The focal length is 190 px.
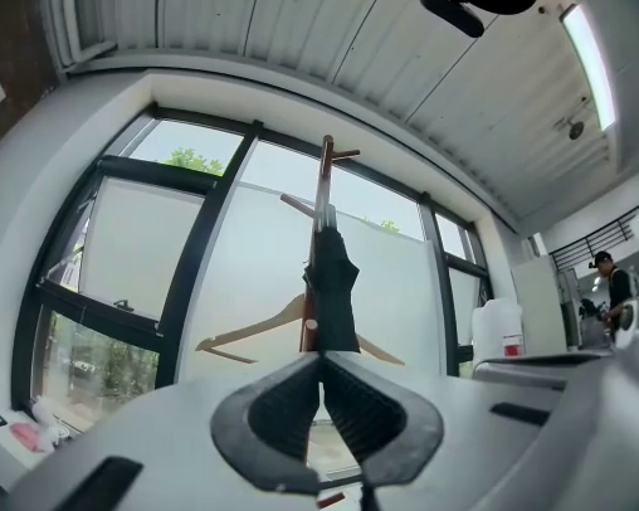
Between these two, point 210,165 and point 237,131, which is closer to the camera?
point 210,165

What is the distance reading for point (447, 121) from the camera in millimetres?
1253

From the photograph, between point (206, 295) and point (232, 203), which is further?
point (232, 203)

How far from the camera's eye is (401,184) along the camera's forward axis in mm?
1661

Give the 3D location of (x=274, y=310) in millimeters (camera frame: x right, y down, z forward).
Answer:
(-221, 272, 901)

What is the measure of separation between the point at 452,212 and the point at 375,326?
170.0 cm

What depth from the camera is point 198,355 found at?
0.695 meters

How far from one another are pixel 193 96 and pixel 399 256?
6.479 feet

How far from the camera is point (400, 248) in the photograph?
1.369 metres

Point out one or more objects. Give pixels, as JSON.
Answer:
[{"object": "umbrella", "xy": [331, 292]}]

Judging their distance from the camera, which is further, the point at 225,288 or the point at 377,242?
the point at 377,242

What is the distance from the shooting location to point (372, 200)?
150.0 cm

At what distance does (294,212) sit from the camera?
1.156m

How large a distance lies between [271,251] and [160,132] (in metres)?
1.290

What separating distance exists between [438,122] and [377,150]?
0.648 meters

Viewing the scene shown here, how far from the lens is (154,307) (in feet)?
2.444

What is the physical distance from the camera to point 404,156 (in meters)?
1.392

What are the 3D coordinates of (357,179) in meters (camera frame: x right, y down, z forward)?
(0.329, -0.654, 1.535)
